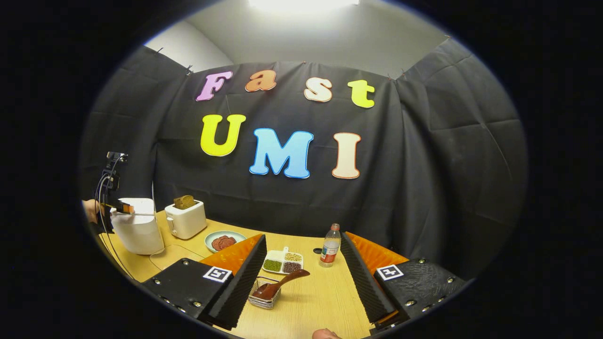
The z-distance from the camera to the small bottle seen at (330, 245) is 46.4 cm.
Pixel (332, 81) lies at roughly 85.5 cm from the camera.
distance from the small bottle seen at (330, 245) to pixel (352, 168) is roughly 51.8 cm
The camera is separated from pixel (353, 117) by 84.2 cm.
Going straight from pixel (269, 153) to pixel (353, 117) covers 56.7 cm.
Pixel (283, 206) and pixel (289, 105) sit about 68.4 cm from each other.
